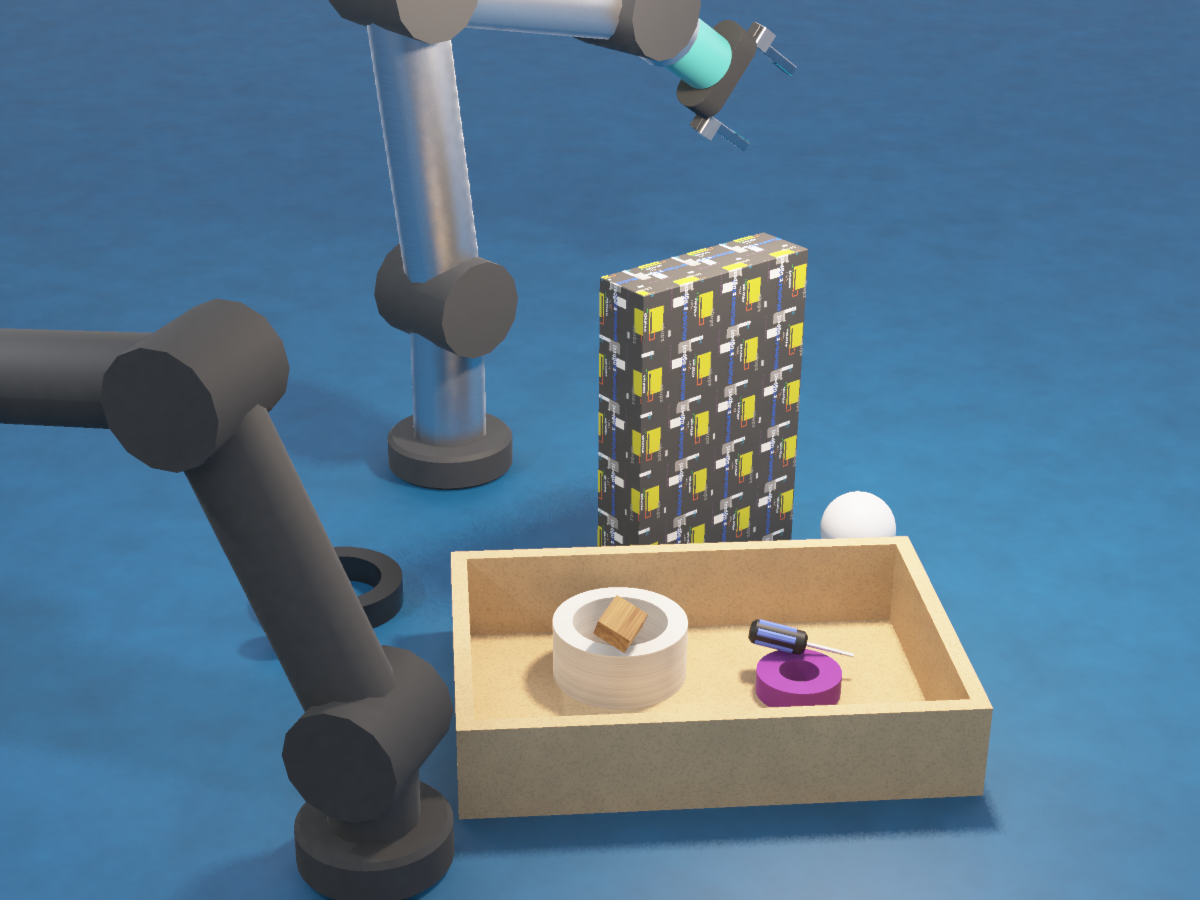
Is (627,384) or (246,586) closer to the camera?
(246,586)

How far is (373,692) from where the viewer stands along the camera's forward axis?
1.221 meters

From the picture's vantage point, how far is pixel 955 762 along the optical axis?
1.355 m

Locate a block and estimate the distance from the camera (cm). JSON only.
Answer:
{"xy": [620, 623], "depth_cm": 143.6}

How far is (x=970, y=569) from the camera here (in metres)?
1.675

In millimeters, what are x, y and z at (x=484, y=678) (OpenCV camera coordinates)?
(-92, 182, 1501)

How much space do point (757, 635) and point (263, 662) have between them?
15.72 inches

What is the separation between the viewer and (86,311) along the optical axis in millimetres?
2225

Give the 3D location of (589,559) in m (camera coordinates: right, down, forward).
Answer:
(-0.009, 0.089, 1.540)

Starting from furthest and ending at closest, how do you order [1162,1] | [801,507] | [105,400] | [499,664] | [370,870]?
[1162,1] → [801,507] → [499,664] → [370,870] → [105,400]

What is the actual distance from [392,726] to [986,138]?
1.969m

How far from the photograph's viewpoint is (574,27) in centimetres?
174.7

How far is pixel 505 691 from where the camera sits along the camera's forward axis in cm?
148.4

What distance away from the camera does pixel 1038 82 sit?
127.18 inches

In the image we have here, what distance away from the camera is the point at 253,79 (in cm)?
320.7

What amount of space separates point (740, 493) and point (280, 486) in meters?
0.572

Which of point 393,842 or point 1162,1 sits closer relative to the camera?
point 393,842

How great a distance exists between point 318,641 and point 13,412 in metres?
0.245
